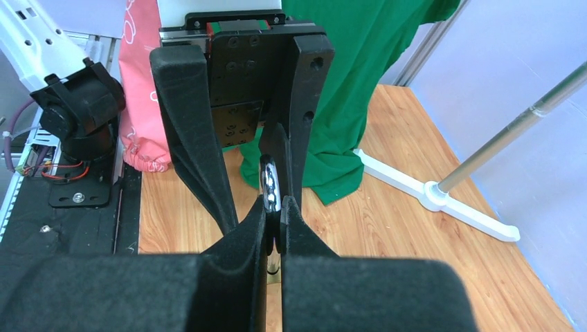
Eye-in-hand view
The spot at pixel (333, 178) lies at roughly 55.0 centimeters from the camera.
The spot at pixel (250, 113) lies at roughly 18.7 centimeters from the camera.
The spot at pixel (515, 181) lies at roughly 61.8 centimeters from the camera.
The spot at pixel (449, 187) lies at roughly 56.3 centimeters from the camera.
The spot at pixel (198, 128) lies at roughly 14.2 centimeters from the camera.
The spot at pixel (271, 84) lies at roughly 17.0 centimeters from the camera.
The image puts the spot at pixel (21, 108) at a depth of 45.3 centimeters.
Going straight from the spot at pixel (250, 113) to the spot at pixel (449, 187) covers 50.4 centimeters.
